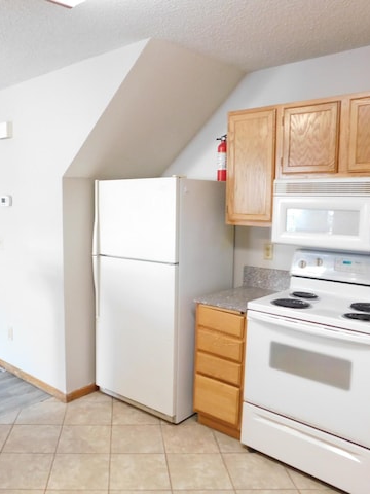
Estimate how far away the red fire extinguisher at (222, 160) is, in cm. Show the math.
Edge pixels: (222, 135), (221, 181)
Physical size ≈ 31.1 cm
Size in pixels = √((222 - 221)² + (181 - 135)²) = 46 px
Focal length ≈ 440 px
Distance = focal length · physical size / size in pixels = 440 · 31.1 / 46 = 297.5 cm
